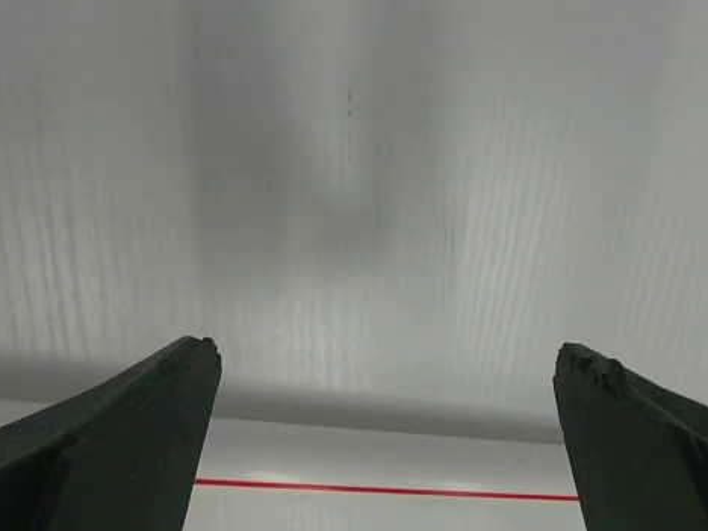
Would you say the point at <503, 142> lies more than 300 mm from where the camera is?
No.
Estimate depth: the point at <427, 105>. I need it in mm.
191
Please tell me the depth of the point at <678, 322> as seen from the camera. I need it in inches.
9.2
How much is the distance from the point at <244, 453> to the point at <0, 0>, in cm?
15.8
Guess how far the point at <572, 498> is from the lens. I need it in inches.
10.0
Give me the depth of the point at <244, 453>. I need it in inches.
8.6
